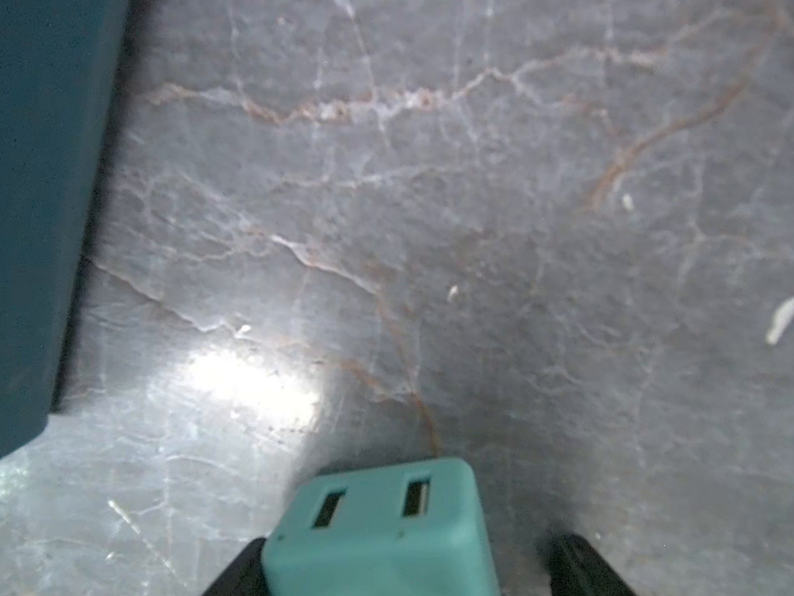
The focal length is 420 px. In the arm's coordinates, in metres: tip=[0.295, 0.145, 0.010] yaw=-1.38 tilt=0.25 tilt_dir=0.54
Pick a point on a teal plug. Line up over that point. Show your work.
Teal plug: at (377, 552)
Going straight down, the gripper lands at: (419, 557)
Error right in the picture ≈ -0.007 m
Error up in the picture ≈ 0.017 m
Picture right, in the arm's axes = (cos(yaw), sin(yaw)) = (cos(-1.38), sin(-1.38)) = (0.190, -0.982)
Picture up, in the arm's axes = (-sin(yaw), cos(yaw)) = (0.982, 0.190)
Move = error right × picture right + error up × picture up = -0.007 × (0.190, -0.982) + 0.017 × (0.982, 0.190) = (0.015, 0.010) m
Goal = tip + move = (0.295, 0.145) + (0.015, 0.010) = (0.310, 0.155) m
Distance to move = √(0.015² + 0.010²) = 0.018 m
Lined up already (within 0.02 m)? 0.018 < 0.02, so yes
